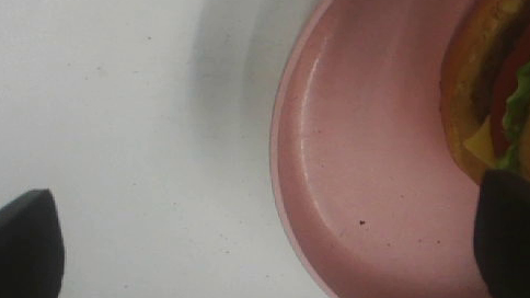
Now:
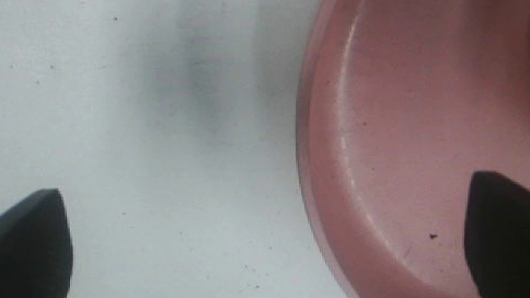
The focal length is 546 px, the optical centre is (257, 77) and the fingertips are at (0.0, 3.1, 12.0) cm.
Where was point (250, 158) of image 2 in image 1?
[233, 150]
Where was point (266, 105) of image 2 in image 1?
[249, 112]
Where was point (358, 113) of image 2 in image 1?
[315, 123]
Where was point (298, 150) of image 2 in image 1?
[270, 146]
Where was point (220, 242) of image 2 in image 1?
[203, 214]
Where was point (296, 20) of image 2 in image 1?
[277, 51]
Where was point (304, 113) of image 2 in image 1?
[277, 119]
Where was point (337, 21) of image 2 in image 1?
[306, 55]
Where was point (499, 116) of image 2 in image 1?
[414, 136]
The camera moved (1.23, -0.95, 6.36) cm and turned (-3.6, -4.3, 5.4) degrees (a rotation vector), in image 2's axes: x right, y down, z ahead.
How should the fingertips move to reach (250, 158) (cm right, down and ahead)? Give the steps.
Same point in image 1: (233, 150)
Lens distortion: small
Corrected for the turn = (233, 150) rotated by (3.6, 4.3, -5.4) degrees = (279, 115)
Disparity in y = 115 - 158 = -43 px
Pixels from centre = 115 - 77 = 38 px
Depth = (focal length * move down - pixels from centre * move ahead) / disparity = (546 * (-0.95) - 38 * 6.36) / (-43) = (-518.7 - 241.68) / (-43) = -760.38 / (-43) = 17.7 cm
Right of the camera = (x - centre x) * depth / focal length = (250 - 257) * 17.7 / 546 = -0.2 cm
Down from the camera = (y - centre y) * depth / focal length = (158 - 77) * 17.7 / 546 = 2.6 cm
From the fingertips = (right, down, depth) - fingertips = (-0.2, 2.6, 17.7) - (0.0, 3.1, 12.0) = (-0.2, -0.5, 5.7) cm
Between the fingers? no
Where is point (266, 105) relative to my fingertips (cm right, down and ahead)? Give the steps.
Same point in image 1: (249, 112)
Lens distortion: small
Corrected for the turn = (249, 112) rotated by (3.6, 4.3, -5.4) degrees = (292, 76)
Disparity in y = 76 - 105 = -29 px
Pixels from centre = 76 - 77 = -1 px
Depth = (focal length * move down - pixels from centre * move ahead) / disparity = (546 * (-0.95) - (-1) * 6.36) / (-29) = (-518.7 - (-6.36)) / (-29) = -512.34 / (-29) = 17.7 cm
Right of the camera = (x - centre x) * depth / focal length = (266 - 257) * 17.7 / 546 = 0.3 cm
Down from the camera = (y - centre y) * depth / focal length = (105 - 77) * 17.7 / 546 = 0.9 cm
From the fingertips = (right, down, depth) - fingertips = (0.3, 0.9, 17.7) - (0.0, 3.1, 12.0) = (0.3, -2.2, 5.7) cm
Between the fingers? no
